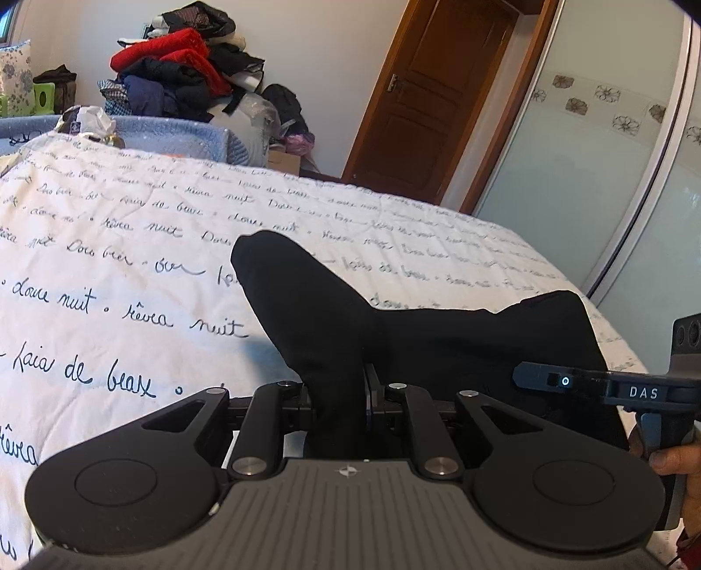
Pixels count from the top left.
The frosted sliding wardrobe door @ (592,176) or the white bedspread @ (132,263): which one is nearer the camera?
white bedspread
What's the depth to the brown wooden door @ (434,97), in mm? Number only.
2073
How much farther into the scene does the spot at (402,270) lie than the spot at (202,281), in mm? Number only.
137
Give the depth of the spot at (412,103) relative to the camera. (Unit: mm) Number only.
2079
